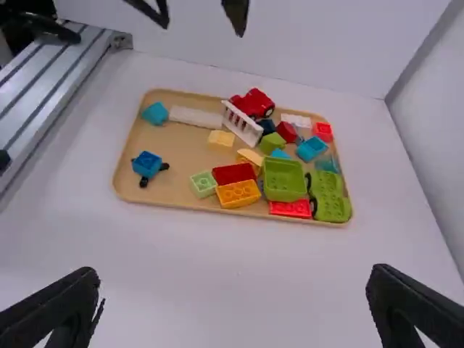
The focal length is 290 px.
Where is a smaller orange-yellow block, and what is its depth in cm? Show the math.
Pixel: (235, 195)
Edge pixels: (219, 198), (258, 190)
Size in the image = √((258 - 219)² + (198 - 190)²) = 40 px
Real size ≈ 6.3 cm
Depth = focal length × real size / size in the image = 290 × 6.3 / 40 = 45.7 cm
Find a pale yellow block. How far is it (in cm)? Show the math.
Pixel: (220, 138)
Edge pixels: (209, 137), (233, 141)
Size in the image = √((233 - 209)² + (141 - 137)²) = 24 px
Real size ≈ 4.4 cm
Depth = focal length × real size / size in the image = 290 × 4.4 / 24 = 53.2 cm
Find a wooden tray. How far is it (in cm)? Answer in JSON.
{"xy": [179, 143], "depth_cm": 49.6}
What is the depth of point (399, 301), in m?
0.077
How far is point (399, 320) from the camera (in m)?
0.081
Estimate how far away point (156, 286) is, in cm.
34.8
